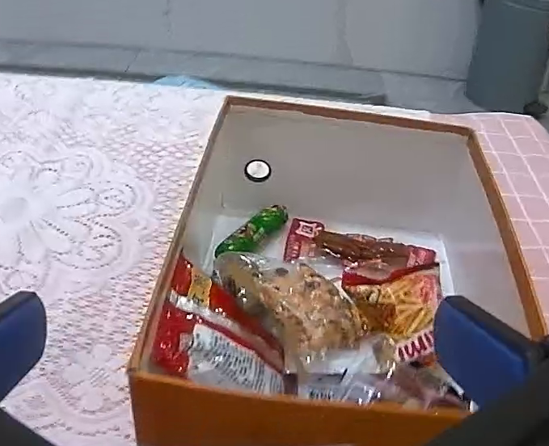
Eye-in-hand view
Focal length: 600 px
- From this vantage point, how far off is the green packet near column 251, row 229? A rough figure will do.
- 50 cm
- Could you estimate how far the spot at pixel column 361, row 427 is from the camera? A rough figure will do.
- 27 cm
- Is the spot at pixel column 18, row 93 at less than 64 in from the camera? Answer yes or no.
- Yes
